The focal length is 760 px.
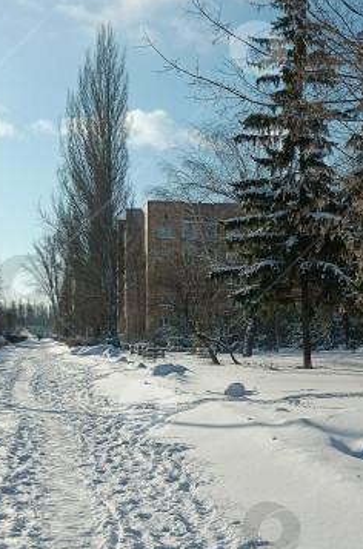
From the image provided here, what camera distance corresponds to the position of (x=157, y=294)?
155 feet

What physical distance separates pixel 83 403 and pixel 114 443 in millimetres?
5949

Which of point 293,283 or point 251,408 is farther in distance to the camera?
point 293,283

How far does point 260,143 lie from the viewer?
2671cm

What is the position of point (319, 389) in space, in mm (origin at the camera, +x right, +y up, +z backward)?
(3306, -2774, -18022)

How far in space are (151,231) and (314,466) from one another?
6159cm

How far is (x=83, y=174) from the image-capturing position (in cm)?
4591

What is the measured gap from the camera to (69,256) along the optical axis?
5230 cm

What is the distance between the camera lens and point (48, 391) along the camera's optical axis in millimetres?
19922

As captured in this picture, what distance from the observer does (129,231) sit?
5026 centimetres

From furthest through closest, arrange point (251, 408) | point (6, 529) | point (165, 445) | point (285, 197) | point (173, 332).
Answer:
1. point (173, 332)
2. point (285, 197)
3. point (251, 408)
4. point (165, 445)
5. point (6, 529)

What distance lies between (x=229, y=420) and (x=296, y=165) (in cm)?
1625

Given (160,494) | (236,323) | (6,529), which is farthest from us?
(236,323)

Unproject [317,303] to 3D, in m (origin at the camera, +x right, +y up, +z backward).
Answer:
(4.84, -1.04, -26.80)

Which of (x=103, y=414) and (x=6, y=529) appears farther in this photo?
(x=103, y=414)

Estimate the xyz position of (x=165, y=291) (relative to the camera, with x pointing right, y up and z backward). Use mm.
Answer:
(-998, -1086, -48139)

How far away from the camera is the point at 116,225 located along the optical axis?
44.9m

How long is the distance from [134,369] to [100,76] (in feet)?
83.3

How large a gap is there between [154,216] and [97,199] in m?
25.1

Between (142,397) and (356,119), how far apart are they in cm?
1152

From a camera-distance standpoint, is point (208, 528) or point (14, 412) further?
point (14, 412)

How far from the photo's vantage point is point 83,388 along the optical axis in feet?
67.9

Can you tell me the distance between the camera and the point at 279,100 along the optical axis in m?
6.72
